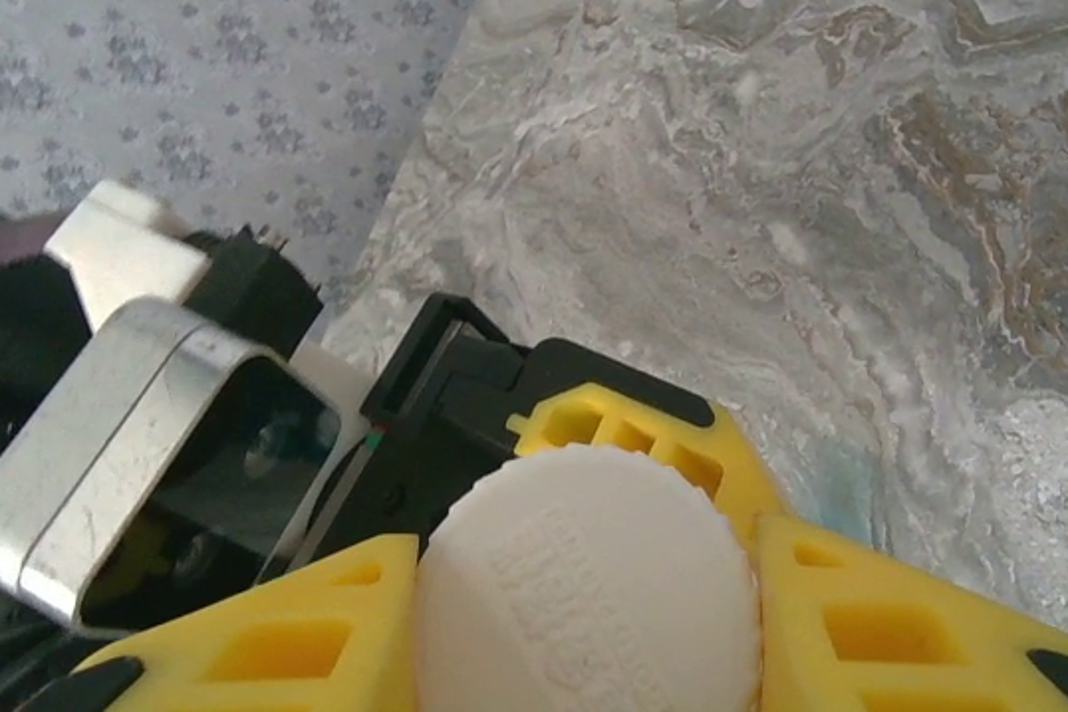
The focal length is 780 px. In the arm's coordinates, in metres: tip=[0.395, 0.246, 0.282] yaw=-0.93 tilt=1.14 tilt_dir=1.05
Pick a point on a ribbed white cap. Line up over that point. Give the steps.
Ribbed white cap: at (586, 603)
Going straight down, the gripper lands at: (581, 569)
Gap right in the picture ≈ 0.011 m
Gap up in the picture ≈ -0.006 m
Picture right, in the arm's axes = (cos(yaw), sin(yaw)) = (cos(-0.93), sin(-0.93)) = (0.598, -0.802)
Picture up, in the arm's axes = (-sin(yaw), cos(yaw)) = (0.802, 0.598)
Move = gap right × picture right + gap up × picture up = 0.011 × (0.598, -0.802) + (-0.006) × (0.802, 0.598) = (0.002, -0.012) m
Goal = tip + move = (0.395, 0.246) + (0.002, -0.012) = (0.397, 0.234) m
Length of the move = √(0.002² + (-0.012)²) = 0.012 m
Already lined up (within 0.02 m)? 0.012 < 0.02, so yes
